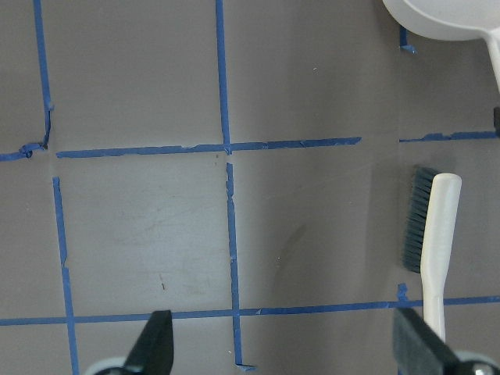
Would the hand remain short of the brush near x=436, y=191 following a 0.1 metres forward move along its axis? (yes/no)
yes
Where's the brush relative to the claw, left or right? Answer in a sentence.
The side of the gripper that the brush is on is the right.
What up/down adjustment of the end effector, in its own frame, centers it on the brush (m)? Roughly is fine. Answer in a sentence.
To bring the jaws onto the brush vertically in the wrist view, the gripper should travel 0.02 metres up.
